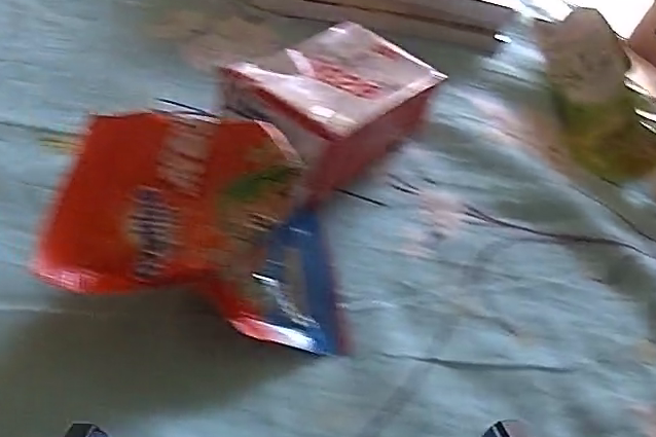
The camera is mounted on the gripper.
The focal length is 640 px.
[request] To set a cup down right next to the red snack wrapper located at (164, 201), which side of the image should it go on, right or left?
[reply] left
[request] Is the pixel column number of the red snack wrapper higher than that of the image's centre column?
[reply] no
